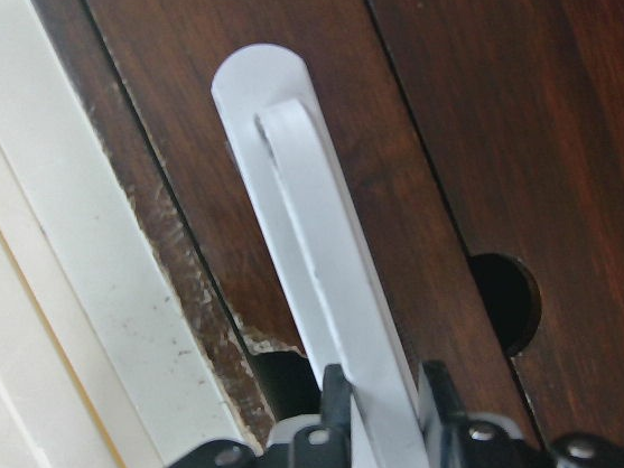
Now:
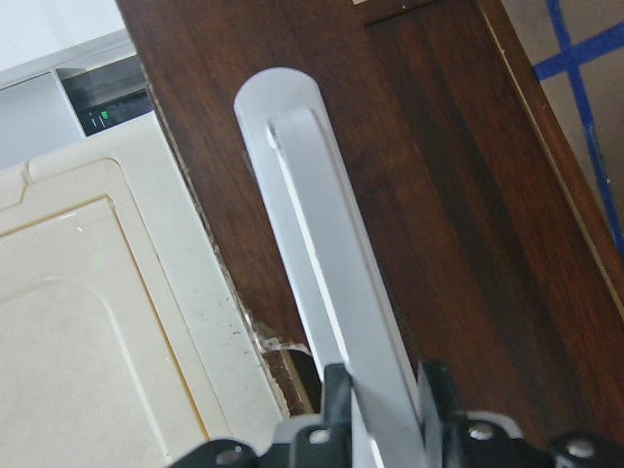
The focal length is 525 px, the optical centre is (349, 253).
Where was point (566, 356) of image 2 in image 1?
out of view
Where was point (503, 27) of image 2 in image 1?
out of view
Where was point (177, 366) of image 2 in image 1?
[91, 407]
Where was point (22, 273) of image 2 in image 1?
out of view
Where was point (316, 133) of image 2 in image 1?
moved
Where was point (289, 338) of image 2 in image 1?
moved
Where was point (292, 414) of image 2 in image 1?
out of view
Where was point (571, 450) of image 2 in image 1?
on the gripper
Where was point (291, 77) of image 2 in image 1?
moved
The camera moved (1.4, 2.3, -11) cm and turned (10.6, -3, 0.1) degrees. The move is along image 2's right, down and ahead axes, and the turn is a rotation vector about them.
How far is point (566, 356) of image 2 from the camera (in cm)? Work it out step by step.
Same point in image 1: out of view, so can't triangulate
Estimated depth: about 28.8 cm
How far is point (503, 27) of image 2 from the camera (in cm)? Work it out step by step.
Same point in image 1: out of view, so can't triangulate
Estimated depth: about 30.3 cm
